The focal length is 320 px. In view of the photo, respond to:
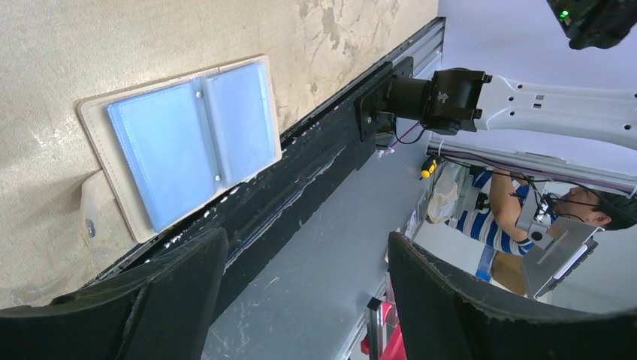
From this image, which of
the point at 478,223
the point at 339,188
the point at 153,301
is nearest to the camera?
the point at 153,301

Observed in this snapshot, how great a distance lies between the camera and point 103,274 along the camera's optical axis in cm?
21.8

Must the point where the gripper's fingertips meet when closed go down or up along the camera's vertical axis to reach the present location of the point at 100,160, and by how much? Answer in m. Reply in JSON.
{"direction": "up", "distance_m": 0.038}

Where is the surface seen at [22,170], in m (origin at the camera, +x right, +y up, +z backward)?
(-0.158, 0.006, -0.167)

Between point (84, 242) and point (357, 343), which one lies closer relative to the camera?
point (84, 242)

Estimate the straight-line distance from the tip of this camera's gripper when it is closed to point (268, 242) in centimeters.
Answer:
21.8

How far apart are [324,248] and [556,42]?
579 mm

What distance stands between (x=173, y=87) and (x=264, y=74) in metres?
0.091

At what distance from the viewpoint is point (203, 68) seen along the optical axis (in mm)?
241

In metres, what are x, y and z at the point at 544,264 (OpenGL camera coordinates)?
(0.495, -0.183, -0.717)

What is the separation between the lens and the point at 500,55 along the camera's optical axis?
66.3 cm

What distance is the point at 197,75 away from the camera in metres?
0.236

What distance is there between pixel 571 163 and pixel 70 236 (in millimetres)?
846

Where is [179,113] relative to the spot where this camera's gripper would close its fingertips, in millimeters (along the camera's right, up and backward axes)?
(-94, 73, -79)

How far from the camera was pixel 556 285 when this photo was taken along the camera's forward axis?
0.610 metres

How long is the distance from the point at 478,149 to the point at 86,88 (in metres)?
0.792

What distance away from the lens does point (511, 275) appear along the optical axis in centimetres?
258.7

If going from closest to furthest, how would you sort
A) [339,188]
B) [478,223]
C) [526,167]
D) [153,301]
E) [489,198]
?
[153,301] < [339,188] < [526,167] < [489,198] < [478,223]

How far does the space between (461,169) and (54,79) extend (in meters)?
1.012

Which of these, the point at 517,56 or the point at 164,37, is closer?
the point at 164,37

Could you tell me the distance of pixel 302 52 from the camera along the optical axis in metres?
0.331

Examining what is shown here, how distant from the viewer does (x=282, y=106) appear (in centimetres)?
33.0

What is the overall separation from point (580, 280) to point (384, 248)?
289.7cm

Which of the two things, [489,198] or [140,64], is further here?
[489,198]

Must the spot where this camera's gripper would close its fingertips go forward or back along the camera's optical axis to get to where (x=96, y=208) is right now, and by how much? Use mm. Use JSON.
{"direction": "forward", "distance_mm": 53}

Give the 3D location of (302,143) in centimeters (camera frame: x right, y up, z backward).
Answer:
(-2.4, 4.5, -36.9)

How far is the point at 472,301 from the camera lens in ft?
0.235
